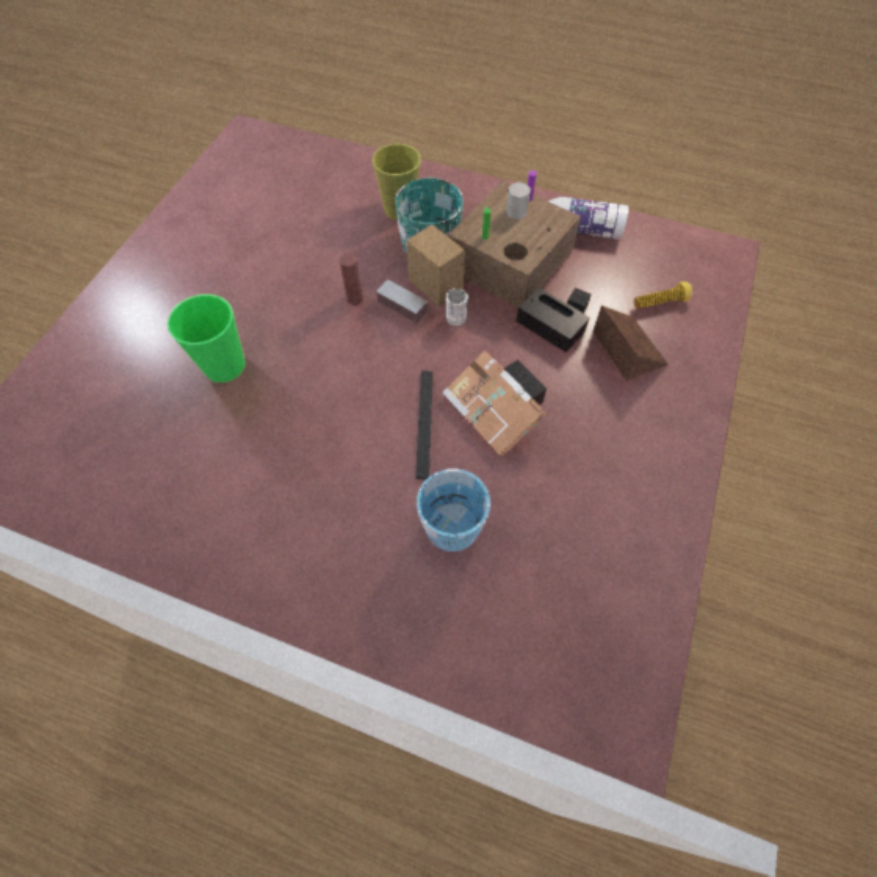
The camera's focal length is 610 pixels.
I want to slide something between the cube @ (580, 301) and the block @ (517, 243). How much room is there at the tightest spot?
5.4 centimetres
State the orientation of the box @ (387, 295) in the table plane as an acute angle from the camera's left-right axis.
35 degrees
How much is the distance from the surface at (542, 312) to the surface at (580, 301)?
6.8 centimetres
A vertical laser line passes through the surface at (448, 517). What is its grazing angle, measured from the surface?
90 degrees
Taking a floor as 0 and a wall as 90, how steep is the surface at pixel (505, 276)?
90 degrees
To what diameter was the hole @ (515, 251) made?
3.8 centimetres
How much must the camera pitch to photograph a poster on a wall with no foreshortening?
61 degrees
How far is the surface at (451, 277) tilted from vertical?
0 degrees
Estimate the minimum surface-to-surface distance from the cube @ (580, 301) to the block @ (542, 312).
1.3 centimetres
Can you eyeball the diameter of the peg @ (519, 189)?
3.3 centimetres
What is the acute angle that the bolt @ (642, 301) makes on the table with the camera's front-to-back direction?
74 degrees
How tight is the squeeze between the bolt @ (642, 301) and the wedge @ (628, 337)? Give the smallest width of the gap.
1.3 centimetres
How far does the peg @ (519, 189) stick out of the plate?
4.3 centimetres
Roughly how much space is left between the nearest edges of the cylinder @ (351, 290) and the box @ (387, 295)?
2.4 centimetres
